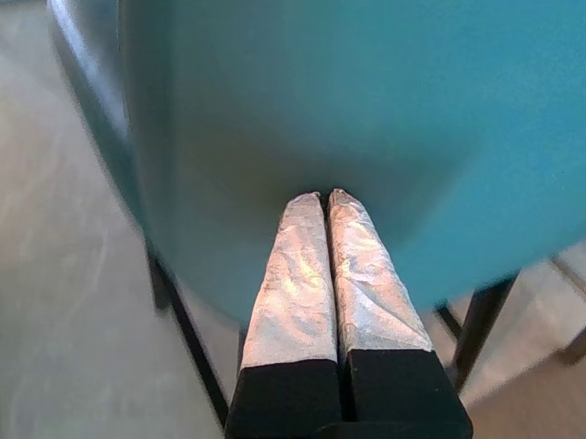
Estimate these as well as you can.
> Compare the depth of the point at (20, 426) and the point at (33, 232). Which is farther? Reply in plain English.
The point at (33, 232).
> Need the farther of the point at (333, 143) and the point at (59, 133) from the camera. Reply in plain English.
The point at (59, 133) is the farther one.
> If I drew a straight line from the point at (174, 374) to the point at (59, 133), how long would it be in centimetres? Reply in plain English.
Around 76.3 cm.
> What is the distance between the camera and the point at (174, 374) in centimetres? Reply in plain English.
Somewhere near 80.1 cm.
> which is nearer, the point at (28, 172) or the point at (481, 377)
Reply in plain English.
The point at (481, 377) is in front.
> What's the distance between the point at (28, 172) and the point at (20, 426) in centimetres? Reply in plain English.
62.3 cm or so.
